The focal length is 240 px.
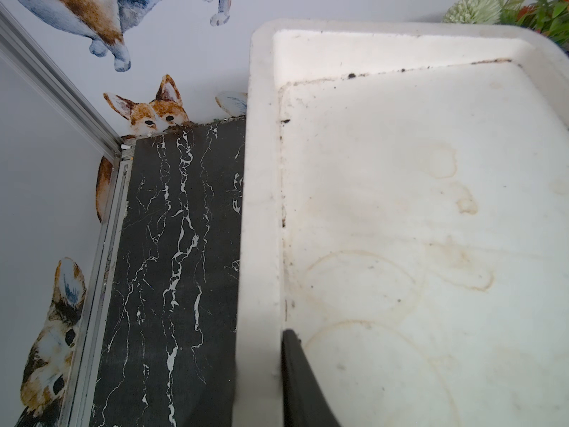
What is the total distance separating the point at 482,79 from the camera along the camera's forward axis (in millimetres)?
163

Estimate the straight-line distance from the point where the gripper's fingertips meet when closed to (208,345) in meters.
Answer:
0.28

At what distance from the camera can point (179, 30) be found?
358mm

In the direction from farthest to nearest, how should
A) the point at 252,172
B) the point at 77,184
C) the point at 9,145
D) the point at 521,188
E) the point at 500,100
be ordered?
the point at 77,184, the point at 9,145, the point at 500,100, the point at 521,188, the point at 252,172

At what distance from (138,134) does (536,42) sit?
599 mm

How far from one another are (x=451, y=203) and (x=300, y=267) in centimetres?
8.3

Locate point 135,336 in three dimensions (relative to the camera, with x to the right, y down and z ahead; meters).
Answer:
(-0.221, 0.170, 0.335)

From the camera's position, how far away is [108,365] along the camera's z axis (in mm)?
321

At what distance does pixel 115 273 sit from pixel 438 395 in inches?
17.25

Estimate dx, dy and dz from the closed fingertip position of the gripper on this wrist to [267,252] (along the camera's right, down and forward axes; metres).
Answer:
(0.002, -0.034, 0.001)

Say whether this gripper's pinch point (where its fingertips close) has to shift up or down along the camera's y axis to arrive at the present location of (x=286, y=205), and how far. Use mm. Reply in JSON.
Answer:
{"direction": "up", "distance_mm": 53}

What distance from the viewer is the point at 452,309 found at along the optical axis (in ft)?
0.37

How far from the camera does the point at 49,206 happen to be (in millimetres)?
357

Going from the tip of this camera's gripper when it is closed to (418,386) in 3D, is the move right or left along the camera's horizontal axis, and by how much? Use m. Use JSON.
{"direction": "right", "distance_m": 0.062}

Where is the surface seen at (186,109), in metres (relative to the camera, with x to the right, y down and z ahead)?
(-0.208, -0.205, 0.481)

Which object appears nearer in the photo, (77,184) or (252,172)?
(252,172)

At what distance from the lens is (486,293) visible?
113 mm

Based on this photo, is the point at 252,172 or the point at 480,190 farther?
the point at 480,190

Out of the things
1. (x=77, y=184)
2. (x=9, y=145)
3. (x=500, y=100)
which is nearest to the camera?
(x=500, y=100)

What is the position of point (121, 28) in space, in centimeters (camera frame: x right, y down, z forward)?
(-25.1, -26.6, 33.9)

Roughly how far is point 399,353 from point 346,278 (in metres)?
0.04

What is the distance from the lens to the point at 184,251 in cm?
38.5

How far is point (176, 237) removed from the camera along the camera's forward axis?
0.40 meters

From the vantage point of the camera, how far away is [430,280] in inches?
4.58

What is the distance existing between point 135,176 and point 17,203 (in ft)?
0.57

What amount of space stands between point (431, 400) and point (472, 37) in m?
0.19

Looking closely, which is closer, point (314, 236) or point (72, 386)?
point (314, 236)
